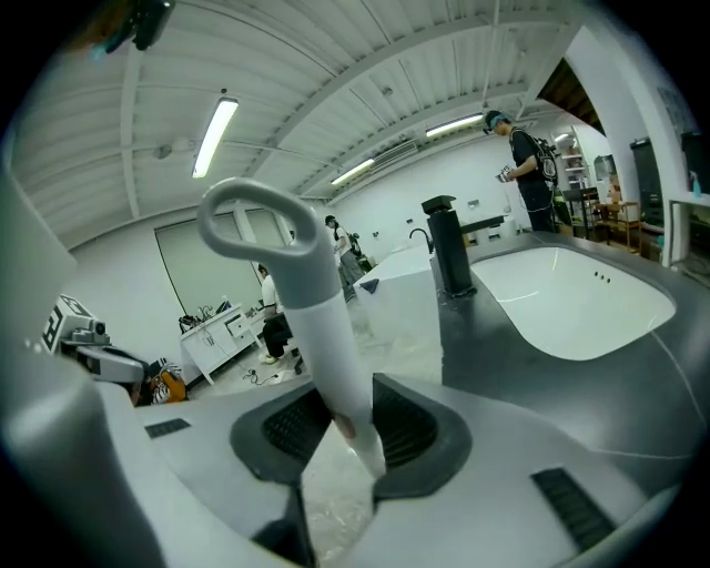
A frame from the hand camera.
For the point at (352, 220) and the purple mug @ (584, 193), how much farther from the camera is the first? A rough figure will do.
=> Not in this picture.
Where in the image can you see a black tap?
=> (449, 250)
